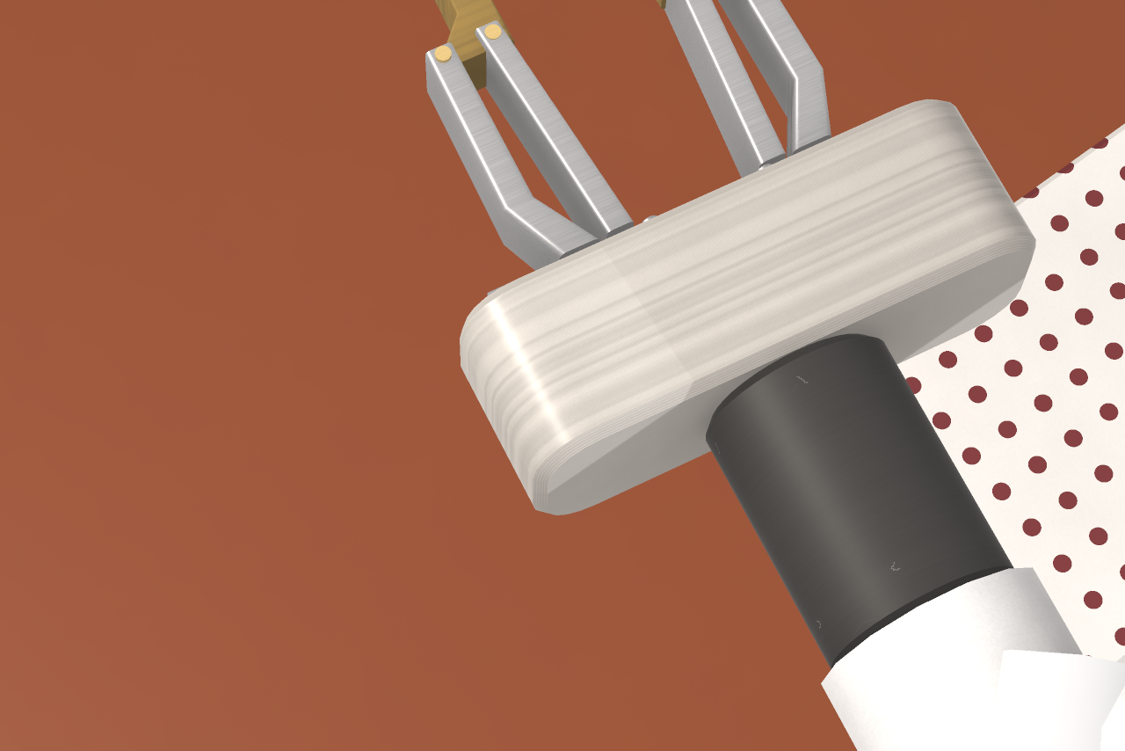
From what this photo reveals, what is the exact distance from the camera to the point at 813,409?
81.4 cm

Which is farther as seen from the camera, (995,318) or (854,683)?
(995,318)

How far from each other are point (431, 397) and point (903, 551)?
3.887ft

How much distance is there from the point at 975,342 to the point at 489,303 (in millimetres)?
212

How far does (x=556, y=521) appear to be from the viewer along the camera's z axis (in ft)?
6.378

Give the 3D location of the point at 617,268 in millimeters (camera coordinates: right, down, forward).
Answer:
(14, -28, 826)

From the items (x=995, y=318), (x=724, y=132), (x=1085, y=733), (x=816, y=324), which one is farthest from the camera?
(x=995, y=318)

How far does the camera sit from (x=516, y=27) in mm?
2063

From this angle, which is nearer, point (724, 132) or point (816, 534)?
point (816, 534)

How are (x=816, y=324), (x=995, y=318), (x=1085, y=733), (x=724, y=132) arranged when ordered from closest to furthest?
1. (x=1085, y=733)
2. (x=816, y=324)
3. (x=724, y=132)
4. (x=995, y=318)

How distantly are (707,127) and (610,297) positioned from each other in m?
1.226

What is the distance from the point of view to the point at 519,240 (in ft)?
2.814

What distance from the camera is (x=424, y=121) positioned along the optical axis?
6.687ft

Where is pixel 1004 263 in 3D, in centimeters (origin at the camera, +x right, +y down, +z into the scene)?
(11.6, -2.9, 84.0)

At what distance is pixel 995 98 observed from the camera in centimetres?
204.8

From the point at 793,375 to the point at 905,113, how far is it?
8.1 centimetres

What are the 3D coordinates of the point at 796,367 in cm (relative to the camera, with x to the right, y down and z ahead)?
(6.0, -0.2, 81.8)

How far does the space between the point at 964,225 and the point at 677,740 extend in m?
1.095

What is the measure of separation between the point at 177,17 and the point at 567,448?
1300 mm

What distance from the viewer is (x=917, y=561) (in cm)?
79.8

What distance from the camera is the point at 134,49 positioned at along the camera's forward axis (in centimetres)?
205.4

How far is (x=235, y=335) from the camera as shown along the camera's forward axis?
6.513ft
